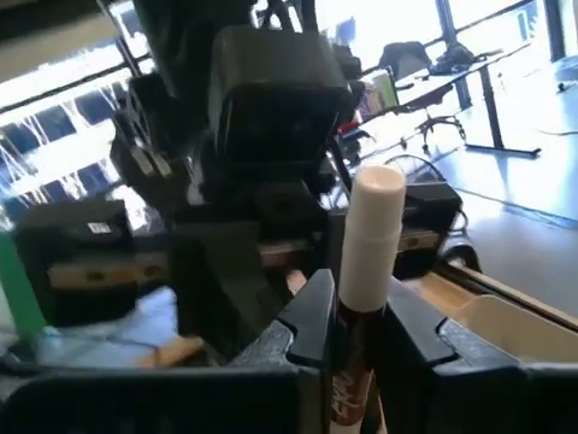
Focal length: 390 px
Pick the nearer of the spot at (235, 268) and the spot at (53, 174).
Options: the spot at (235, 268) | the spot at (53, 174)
the spot at (235, 268)
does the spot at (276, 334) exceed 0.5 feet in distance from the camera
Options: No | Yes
No
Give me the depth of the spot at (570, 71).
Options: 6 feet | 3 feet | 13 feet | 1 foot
13 feet
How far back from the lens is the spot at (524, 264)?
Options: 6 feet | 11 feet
6 feet
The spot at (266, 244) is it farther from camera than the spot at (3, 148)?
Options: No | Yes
No
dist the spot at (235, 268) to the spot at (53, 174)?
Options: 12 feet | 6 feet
12 feet
